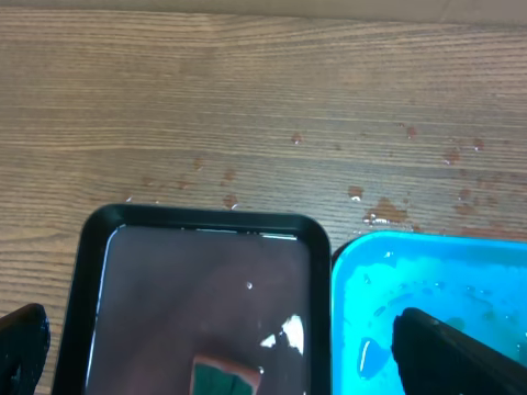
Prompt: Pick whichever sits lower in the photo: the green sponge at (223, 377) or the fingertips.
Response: the green sponge at (223, 377)

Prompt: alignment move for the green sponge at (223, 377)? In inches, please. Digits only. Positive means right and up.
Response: (0.1, -5.7)

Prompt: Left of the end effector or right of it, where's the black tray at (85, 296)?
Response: left

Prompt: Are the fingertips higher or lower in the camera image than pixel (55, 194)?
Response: lower

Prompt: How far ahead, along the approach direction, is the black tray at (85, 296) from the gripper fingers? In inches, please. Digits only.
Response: 5.6

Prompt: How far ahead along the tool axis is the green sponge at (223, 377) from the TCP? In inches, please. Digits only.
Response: 3.6

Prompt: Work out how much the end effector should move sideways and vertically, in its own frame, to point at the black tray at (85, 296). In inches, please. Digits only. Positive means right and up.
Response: (-4.1, -4.6)

